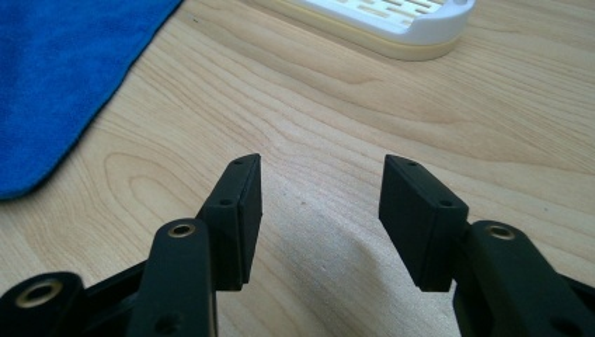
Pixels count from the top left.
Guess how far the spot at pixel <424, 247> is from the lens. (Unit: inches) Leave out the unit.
2.9
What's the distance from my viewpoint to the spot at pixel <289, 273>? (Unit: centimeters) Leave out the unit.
11.6
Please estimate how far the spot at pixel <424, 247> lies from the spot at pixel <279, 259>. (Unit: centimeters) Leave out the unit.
6.0
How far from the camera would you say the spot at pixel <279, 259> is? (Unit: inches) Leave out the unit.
4.7
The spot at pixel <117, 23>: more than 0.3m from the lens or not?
No.
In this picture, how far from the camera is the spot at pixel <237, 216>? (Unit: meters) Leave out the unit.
0.071
